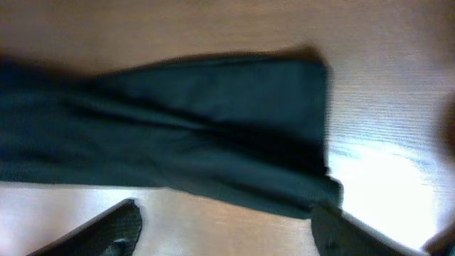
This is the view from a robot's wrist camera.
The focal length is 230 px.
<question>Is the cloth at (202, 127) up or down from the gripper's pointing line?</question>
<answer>down</answer>
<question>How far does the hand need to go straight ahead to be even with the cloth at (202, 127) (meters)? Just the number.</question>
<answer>0.146</answer>
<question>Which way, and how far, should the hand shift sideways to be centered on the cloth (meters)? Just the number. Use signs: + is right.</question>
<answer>-0.024</answer>
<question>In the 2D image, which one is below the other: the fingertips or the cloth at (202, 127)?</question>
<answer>the fingertips</answer>
